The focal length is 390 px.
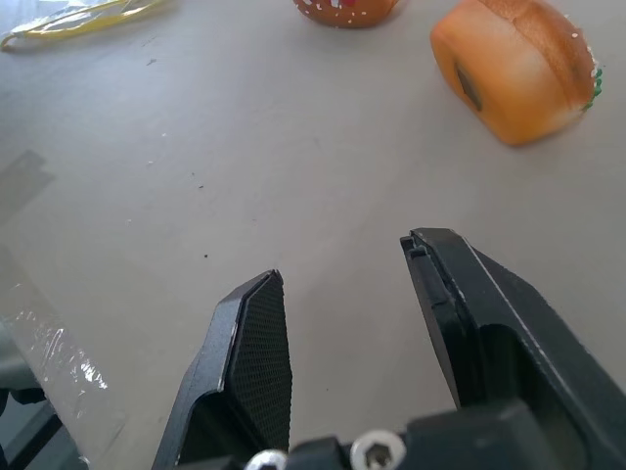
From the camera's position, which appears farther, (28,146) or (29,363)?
(28,146)

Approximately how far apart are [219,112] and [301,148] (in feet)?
0.18

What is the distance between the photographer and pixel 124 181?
182 mm

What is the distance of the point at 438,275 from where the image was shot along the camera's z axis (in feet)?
0.24

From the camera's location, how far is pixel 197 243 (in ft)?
0.52

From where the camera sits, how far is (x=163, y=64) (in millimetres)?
235

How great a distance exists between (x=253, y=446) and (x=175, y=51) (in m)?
0.24

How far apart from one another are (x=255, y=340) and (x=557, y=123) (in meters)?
0.15

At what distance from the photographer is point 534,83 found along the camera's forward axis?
0.487 ft

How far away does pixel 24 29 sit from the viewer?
0.866ft

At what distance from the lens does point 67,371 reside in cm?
13.3

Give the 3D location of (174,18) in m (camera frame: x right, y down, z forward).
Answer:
(-0.092, -0.149, 0.265)

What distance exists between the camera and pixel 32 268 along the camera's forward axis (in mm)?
160

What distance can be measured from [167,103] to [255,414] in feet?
0.63

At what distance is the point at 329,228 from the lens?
0.15m

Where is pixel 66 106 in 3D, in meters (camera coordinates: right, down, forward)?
(-0.139, -0.073, 0.219)

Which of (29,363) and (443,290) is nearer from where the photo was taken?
(443,290)

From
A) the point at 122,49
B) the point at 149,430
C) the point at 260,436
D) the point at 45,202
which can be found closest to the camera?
the point at 260,436

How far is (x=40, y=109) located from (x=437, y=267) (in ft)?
0.80

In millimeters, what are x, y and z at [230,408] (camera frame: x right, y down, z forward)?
(-13, 29, 65)

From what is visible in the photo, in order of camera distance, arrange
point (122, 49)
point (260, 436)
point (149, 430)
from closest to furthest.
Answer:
point (260, 436), point (149, 430), point (122, 49)

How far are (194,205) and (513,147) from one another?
0.469ft
